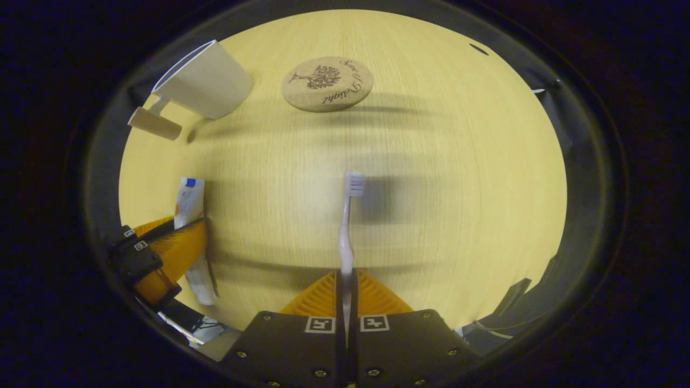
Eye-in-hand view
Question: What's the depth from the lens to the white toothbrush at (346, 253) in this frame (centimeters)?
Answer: 15.7

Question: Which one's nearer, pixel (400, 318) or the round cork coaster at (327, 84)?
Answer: pixel (400, 318)

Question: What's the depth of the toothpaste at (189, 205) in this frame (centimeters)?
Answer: 13.0

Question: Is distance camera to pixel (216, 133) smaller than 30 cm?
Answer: Yes.

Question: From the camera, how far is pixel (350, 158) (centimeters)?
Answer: 15.7

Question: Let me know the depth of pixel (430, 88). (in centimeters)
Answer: 13.7

